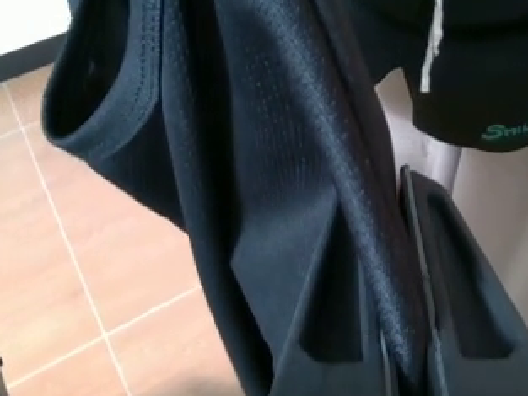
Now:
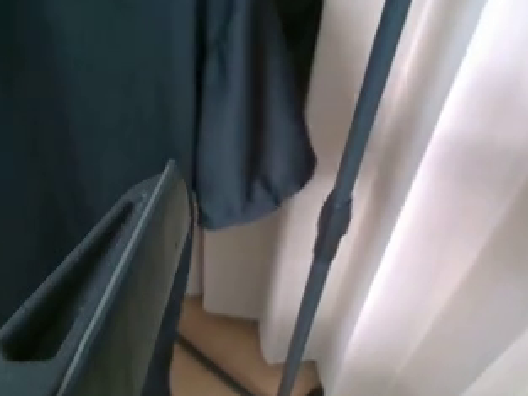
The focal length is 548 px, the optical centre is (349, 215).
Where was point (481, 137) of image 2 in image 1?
out of view
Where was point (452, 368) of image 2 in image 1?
out of view
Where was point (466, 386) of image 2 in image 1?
out of view
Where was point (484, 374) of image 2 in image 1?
out of view
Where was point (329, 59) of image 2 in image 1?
out of view
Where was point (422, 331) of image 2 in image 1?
out of view
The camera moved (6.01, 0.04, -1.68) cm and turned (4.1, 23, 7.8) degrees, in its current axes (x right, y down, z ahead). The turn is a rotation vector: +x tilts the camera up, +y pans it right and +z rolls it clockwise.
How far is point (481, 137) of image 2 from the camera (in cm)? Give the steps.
Same point in image 1: out of view, so can't triangulate
Estimated depth: about 65.7 cm
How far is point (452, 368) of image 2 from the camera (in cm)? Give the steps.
Same point in image 1: out of view, so can't triangulate
Estimated depth: about 90.6 cm
